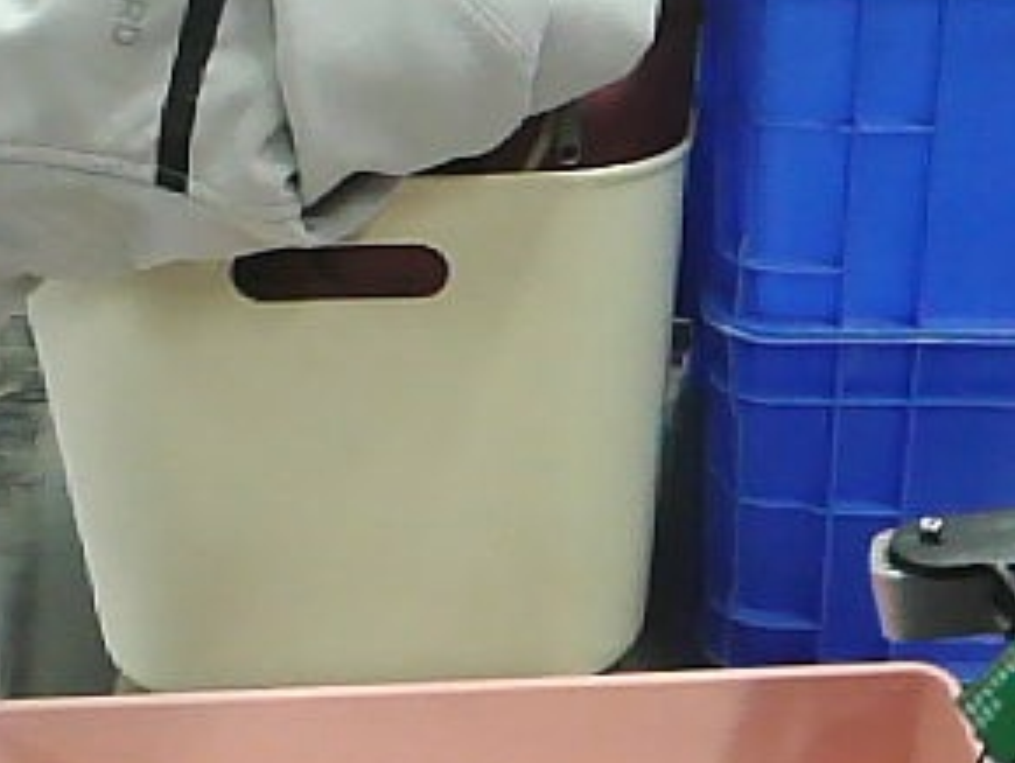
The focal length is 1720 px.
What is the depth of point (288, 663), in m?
0.691
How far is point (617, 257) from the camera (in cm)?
62.6
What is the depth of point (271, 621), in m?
0.682
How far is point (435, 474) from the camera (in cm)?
65.7
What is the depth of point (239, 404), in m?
0.636
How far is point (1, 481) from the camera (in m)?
0.889
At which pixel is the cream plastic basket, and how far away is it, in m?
(414, 439), 0.650 m
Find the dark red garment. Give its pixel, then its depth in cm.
(645, 120), 63.8 cm
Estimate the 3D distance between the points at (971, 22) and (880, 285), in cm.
10.2
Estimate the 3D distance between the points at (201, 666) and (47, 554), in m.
0.174
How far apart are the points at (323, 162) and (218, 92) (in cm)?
3.6
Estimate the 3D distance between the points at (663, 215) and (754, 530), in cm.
14.0
